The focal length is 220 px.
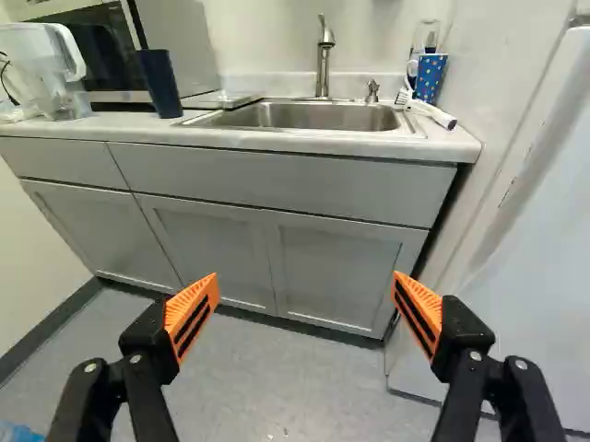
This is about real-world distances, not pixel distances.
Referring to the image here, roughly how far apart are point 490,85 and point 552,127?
0.685 feet

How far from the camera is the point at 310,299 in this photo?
2.754ft

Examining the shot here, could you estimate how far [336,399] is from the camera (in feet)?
2.599

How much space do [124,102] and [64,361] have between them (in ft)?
3.618

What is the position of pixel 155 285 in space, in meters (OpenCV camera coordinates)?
(-0.727, 0.271, 1.074)

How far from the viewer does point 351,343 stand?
93.7 cm

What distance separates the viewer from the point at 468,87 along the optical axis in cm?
51.5

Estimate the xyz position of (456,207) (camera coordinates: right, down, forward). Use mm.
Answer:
(338, -51, 486)

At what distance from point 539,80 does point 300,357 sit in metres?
1.008

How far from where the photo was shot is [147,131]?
566 millimetres

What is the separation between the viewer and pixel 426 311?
131 millimetres

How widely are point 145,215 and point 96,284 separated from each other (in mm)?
799

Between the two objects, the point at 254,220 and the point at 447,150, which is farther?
the point at 254,220

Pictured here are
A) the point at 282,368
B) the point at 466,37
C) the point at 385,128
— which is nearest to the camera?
the point at 466,37

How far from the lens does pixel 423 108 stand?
2.049 feet

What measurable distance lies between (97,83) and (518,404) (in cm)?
118.8

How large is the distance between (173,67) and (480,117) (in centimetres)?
92.4

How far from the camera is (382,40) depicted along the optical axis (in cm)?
81.8

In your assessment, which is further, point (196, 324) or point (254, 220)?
point (254, 220)

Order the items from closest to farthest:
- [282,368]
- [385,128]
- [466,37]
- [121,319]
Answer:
[466,37] < [385,128] < [282,368] < [121,319]

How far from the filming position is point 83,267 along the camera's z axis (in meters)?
1.162

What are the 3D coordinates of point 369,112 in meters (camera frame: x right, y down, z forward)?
(0.245, -0.442, 0.823)
